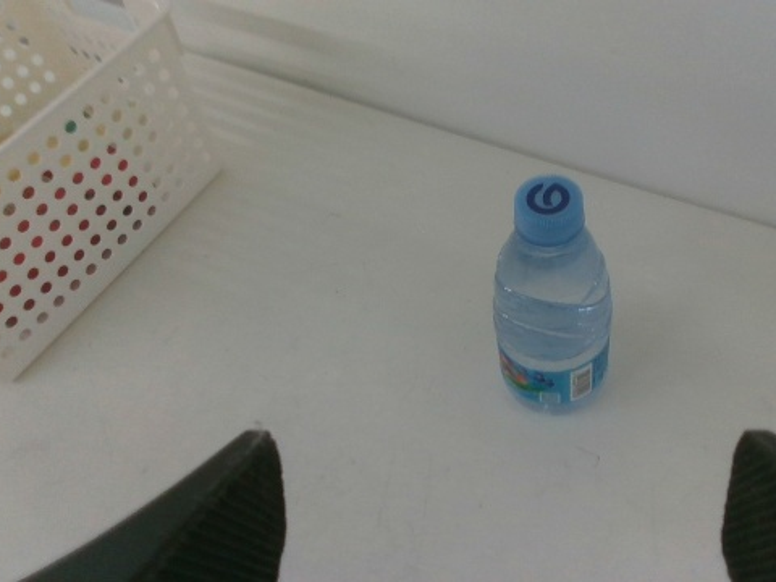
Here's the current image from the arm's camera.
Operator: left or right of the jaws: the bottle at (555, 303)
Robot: right
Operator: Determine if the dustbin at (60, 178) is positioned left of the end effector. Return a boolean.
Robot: true
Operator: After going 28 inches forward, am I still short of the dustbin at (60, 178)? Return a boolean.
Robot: false
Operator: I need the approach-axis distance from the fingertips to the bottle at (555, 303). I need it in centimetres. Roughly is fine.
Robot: ~23 centimetres
